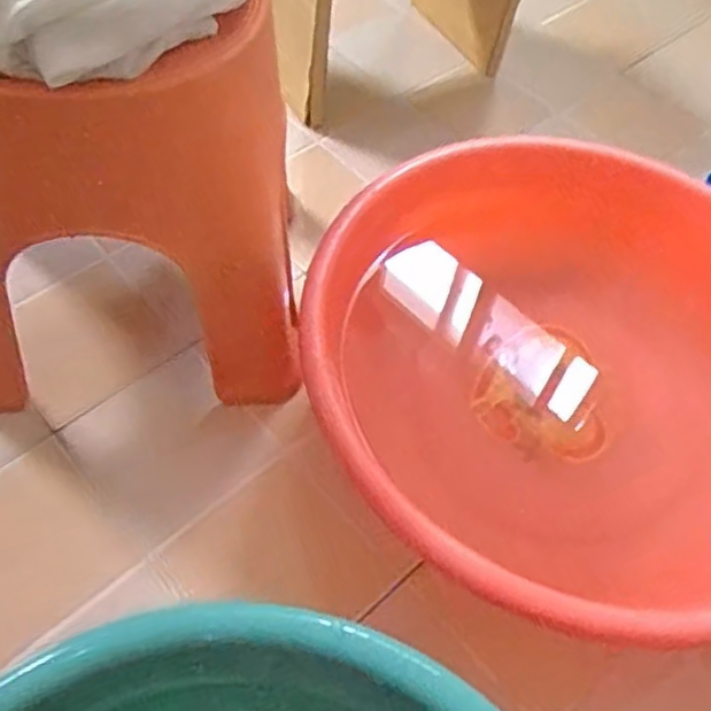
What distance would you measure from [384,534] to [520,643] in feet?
0.45

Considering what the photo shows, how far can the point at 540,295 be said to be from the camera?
761 millimetres

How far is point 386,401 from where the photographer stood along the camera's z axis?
27.21 inches

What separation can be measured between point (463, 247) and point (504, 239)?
1.60 inches

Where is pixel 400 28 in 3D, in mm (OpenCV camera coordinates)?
(65, -474, 1082)

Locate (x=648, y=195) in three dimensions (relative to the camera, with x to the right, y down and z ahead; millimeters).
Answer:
(260, -143, 684)

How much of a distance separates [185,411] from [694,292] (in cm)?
47.6

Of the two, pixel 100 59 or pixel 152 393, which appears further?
pixel 152 393

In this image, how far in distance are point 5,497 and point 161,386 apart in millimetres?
162

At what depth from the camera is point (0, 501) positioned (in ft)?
2.15

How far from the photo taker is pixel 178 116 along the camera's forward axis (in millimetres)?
512

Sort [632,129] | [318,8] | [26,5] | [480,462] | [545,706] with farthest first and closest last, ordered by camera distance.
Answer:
[632,129], [318,8], [480,462], [545,706], [26,5]

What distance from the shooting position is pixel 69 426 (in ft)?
2.29

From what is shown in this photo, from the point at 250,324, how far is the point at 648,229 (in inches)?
14.58

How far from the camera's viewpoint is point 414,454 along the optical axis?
0.68m

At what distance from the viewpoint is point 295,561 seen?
0.66 metres

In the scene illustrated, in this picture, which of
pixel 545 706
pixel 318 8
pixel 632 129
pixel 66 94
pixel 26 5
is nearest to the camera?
pixel 26 5

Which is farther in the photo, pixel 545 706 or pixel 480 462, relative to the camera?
pixel 480 462

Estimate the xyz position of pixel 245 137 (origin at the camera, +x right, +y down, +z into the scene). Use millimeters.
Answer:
(-82, -163, 560)

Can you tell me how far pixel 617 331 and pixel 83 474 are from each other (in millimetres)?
514

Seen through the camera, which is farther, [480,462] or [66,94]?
[480,462]

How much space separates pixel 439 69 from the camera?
1125mm

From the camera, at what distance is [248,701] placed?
484mm
